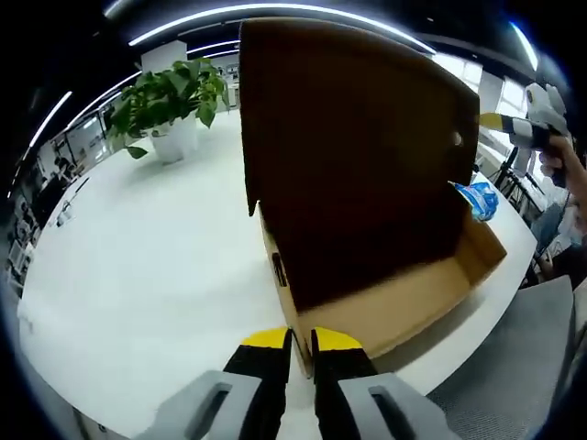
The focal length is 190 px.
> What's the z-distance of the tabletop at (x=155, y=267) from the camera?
8.8 in.
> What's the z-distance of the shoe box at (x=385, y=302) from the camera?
7.7 in.
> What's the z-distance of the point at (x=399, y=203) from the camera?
9.5 in.
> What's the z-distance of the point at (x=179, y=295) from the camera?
7.9 in.
